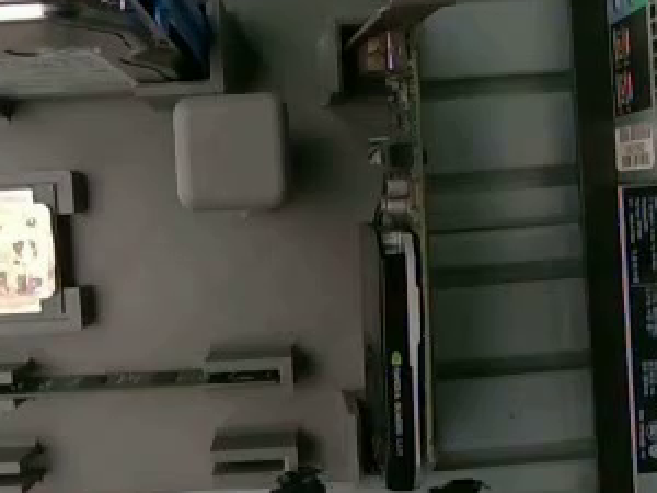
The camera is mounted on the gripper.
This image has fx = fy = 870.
> Would you say the point at 259,386 is behind the thin dark flat gpu card at 397,351, depth-wise, from the camera's view?
Yes.
> If I'm looking through this camera, how far away is the grey plastic holder tray at 136,310? I need it in m. Number only.
0.362
> What depth would a depth sensor at the camera report for the point at 566,250? I need it in m. Number only.
0.369
> Say whether the point at 206,349 is located less than 0.18 m from the camera that shot this.
No.
